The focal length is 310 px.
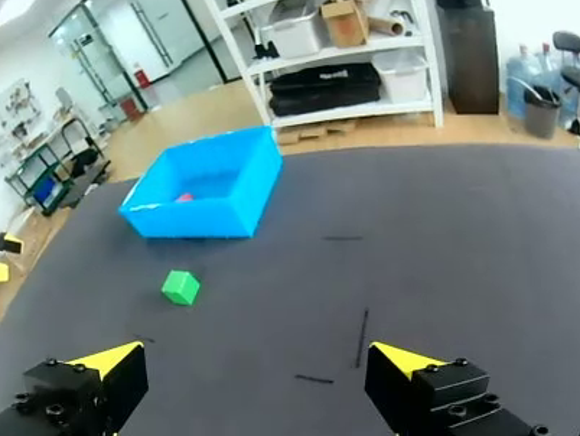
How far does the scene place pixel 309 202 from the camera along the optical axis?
16.19 inches

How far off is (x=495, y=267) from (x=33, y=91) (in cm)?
503.5

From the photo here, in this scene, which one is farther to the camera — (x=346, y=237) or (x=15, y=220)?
(x=15, y=220)

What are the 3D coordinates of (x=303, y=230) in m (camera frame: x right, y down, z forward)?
(0.017, 0.015, 0.380)

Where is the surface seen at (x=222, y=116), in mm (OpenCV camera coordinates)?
(-608, -957, 2696)

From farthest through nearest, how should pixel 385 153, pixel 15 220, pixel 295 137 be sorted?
pixel 15 220, pixel 295 137, pixel 385 153

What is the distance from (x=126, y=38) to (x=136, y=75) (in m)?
0.615

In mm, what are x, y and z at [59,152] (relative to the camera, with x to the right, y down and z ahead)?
(-3119, -986, 3263)

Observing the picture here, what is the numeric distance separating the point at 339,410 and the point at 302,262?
0.565 ft

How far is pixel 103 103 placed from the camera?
3.840 m

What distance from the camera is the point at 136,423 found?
0.803 feet

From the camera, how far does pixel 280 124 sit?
1.978m

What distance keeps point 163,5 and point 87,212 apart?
365.9 cm

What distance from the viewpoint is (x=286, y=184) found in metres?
0.456

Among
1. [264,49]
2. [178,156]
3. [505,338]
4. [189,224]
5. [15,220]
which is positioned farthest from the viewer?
[15,220]

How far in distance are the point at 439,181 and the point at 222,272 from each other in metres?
0.304

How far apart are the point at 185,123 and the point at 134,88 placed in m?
1.628

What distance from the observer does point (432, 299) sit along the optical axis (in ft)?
0.860

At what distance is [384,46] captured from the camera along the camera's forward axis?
4.565 feet

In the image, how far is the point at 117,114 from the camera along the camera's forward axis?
3.974m

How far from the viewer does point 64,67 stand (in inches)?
131.09

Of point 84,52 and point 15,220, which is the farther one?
point 84,52

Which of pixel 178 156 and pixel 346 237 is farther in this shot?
pixel 178 156
